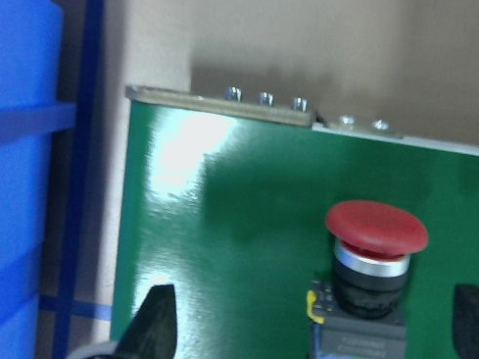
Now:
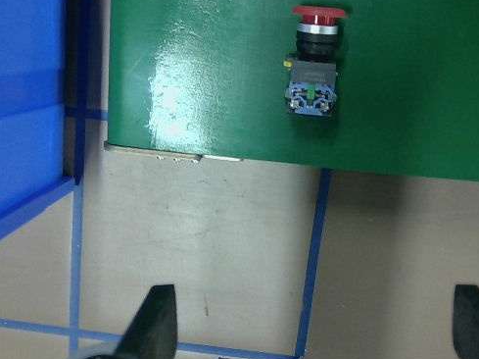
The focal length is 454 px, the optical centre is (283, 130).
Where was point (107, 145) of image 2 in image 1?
out of view
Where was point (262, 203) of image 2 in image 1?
out of view
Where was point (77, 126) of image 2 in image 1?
[58, 324]
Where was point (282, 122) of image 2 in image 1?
out of view
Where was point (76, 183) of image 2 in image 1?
out of view
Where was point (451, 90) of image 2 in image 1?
out of view
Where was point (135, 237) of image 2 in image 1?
out of view
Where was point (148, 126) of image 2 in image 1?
out of view
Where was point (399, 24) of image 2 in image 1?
out of view
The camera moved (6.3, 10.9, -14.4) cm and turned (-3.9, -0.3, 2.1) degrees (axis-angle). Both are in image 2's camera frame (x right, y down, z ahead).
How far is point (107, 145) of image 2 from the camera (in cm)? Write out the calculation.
In image 1: out of view, so can't triangulate
Depth: about 36.6 cm
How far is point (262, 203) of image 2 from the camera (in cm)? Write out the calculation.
In image 1: out of view, so can't triangulate
Depth: about 44.4 cm
